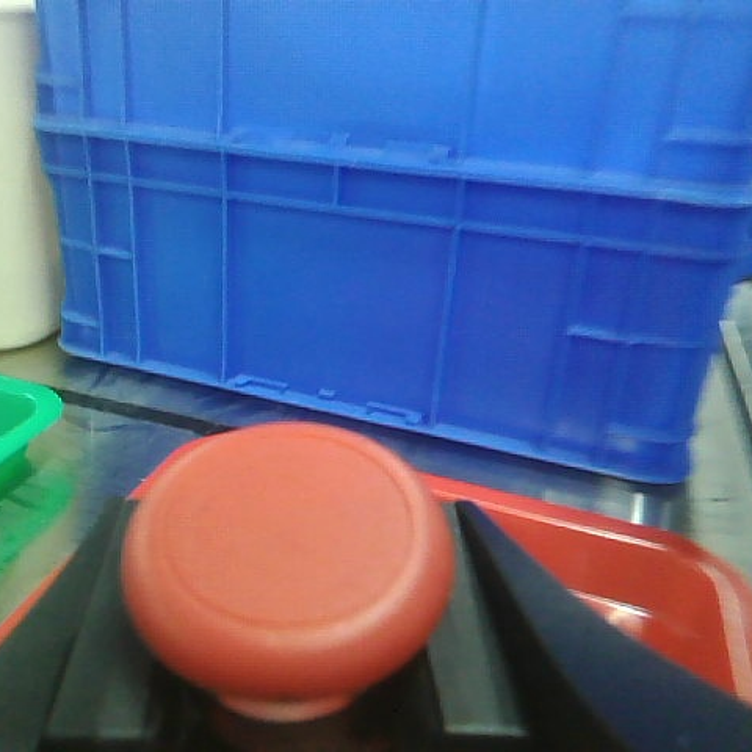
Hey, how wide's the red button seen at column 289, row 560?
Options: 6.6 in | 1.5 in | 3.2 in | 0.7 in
1.5 in
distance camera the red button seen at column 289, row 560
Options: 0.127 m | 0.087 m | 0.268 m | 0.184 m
0.087 m
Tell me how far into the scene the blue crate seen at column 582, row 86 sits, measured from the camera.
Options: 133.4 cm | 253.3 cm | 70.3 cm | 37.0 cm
37.0 cm
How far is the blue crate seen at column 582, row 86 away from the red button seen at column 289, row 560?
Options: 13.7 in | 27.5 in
13.7 in
